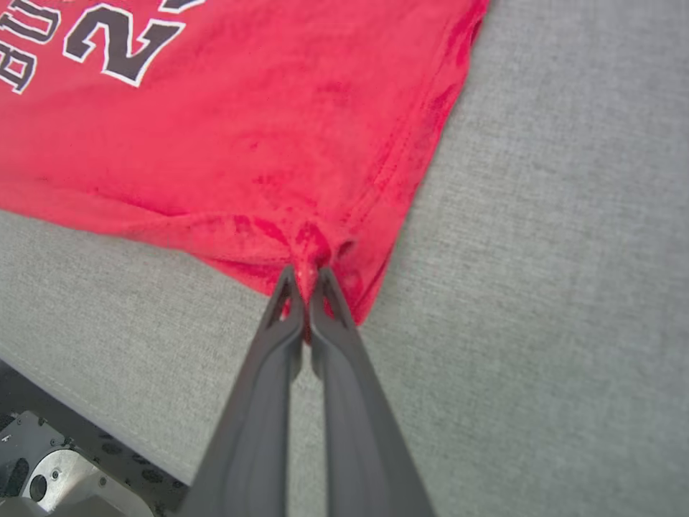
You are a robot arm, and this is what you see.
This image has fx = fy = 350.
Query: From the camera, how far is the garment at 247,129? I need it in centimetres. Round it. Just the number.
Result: 15
